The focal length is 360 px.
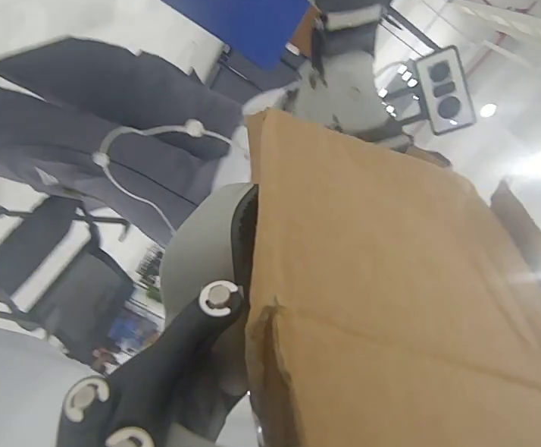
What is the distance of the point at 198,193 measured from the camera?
0.782 m

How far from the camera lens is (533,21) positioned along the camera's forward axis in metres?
5.473

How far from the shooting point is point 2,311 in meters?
1.344

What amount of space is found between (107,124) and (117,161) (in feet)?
0.353

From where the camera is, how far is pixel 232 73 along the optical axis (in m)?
3.870

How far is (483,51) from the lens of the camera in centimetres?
660.4

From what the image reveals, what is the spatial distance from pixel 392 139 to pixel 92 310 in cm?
197.2

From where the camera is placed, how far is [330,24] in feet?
0.737

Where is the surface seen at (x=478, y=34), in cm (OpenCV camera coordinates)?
(383.3, -347.4, 652.7)

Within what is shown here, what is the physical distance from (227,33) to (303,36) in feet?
0.645

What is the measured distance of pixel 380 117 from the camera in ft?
0.840

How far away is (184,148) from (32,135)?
0.308m

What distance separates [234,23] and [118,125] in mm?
357

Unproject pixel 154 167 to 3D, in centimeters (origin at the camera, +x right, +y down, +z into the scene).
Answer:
(-24.0, -11.6, 74.5)

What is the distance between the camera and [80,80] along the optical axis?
2.650ft

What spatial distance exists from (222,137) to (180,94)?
14.5 centimetres

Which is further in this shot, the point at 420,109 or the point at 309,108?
the point at 420,109

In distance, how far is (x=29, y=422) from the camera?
36.0 centimetres

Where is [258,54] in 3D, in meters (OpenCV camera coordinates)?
(-0.020, -0.287, 0.611)
